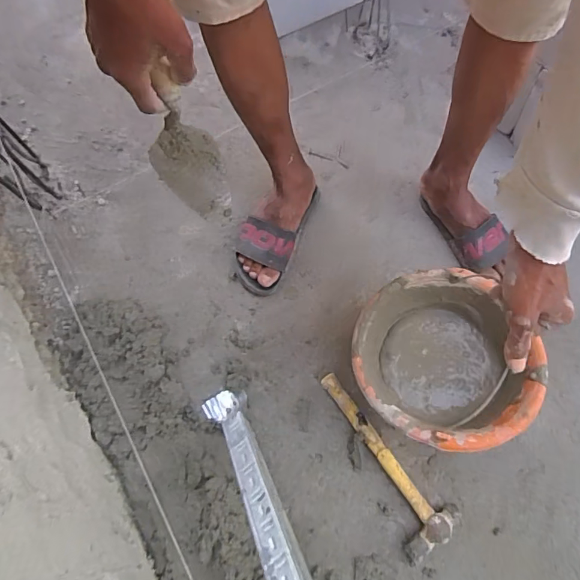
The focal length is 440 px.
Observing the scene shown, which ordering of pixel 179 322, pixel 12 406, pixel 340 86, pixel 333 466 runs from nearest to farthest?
pixel 12 406, pixel 333 466, pixel 179 322, pixel 340 86

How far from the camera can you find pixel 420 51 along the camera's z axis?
1.09m

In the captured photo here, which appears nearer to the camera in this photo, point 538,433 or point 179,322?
point 538,433

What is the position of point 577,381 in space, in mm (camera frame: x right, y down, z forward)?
(496, 157, 713)

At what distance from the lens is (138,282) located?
0.90 m

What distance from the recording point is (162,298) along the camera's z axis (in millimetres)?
874

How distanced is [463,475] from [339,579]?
235mm

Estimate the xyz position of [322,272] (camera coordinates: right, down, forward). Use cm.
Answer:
(6.8, -3.8, 85.6)

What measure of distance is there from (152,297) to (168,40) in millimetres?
535

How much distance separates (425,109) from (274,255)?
0.52 m

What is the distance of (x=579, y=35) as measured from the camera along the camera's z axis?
278mm

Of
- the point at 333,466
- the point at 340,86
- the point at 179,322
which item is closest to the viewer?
the point at 333,466

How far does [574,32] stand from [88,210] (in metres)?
0.93

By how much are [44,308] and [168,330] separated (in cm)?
23.1

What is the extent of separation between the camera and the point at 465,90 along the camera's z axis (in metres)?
0.60

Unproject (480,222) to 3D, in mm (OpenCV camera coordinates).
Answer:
(361, -129, 781)

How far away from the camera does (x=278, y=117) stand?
0.73m

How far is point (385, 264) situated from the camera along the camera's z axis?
32.94 inches

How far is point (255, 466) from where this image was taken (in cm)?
60.6

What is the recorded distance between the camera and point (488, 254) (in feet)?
2.56

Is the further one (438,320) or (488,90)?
(438,320)

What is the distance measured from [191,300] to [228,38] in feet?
1.54

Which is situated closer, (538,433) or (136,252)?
(538,433)
